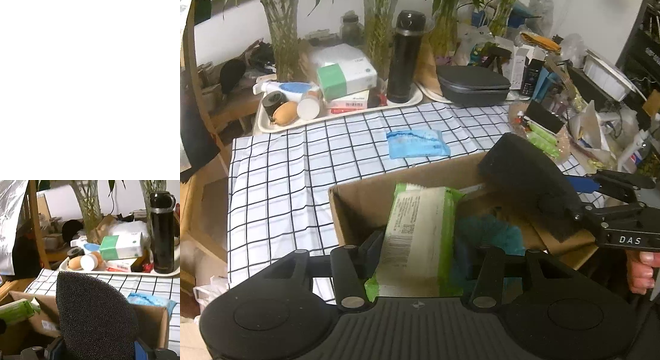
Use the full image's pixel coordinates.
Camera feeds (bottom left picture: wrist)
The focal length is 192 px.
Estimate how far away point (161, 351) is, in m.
0.091
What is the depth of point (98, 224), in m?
0.693
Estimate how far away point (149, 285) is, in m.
0.518
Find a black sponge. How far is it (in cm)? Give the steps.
Location: (96, 327)
Endpoints: (61, 335), (136, 324)
Size in the image = sqrt((136 - 61)**2 + (335 - 324)**2) = 76 px
Actual size ~ 4.9 cm
Distance from the camera = focal length * actual size / size in the image = 192 * 4.9 / 76 = 12.4 cm
